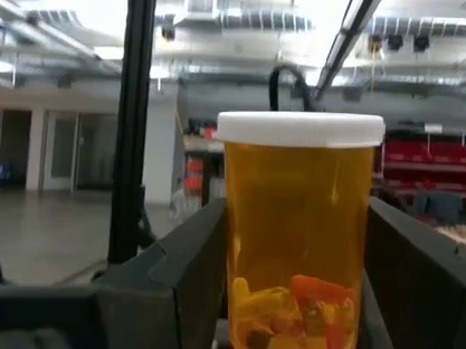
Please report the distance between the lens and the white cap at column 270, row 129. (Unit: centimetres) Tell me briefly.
The white cap at column 270, row 129 lies at roughly 8.5 centimetres from the camera.
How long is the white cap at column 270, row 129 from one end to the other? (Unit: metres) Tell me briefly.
Along its longest axis, the white cap at column 270, row 129 measures 0.042 metres.
